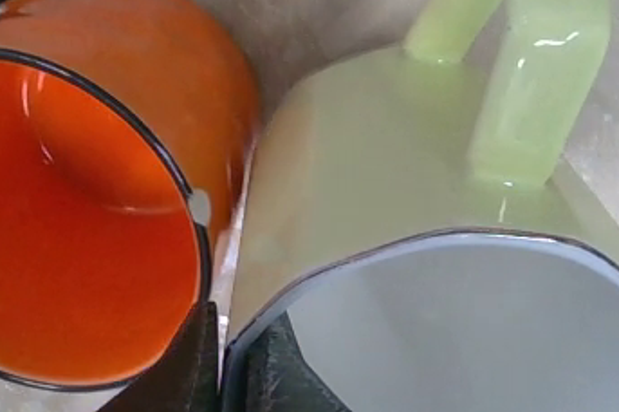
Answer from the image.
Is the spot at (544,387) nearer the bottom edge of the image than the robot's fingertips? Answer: Yes.
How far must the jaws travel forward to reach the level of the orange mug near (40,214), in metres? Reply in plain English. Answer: The forward offset of the orange mug near (40,214) from the gripper's fingertips along the gripper's axis is 0.060 m.
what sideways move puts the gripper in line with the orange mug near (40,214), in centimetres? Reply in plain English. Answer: To be in line with the orange mug near (40,214), the fingertips should slide 6.5 cm to the left.
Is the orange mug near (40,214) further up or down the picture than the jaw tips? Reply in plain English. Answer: In the picture, the orange mug near (40,214) appears further up.
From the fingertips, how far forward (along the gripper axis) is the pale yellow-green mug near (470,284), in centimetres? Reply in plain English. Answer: The gripper's remaining advance to be level with the pale yellow-green mug near (470,284) is 1.6 cm.
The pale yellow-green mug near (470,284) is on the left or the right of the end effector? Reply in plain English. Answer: From the hand's current position, the pale yellow-green mug near (470,284) is to the right.
